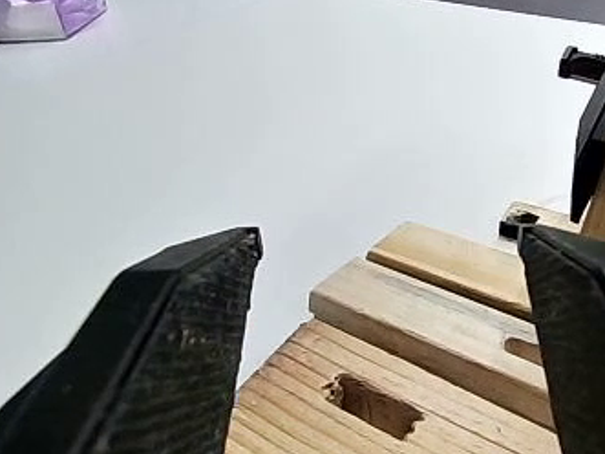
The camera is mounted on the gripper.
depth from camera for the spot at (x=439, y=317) 0.243 m
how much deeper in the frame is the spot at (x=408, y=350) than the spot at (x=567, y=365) 0.162 m
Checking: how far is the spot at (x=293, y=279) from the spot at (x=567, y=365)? 0.238 m
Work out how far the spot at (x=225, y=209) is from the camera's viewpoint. 0.372 m
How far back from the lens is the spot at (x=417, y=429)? 0.205 m
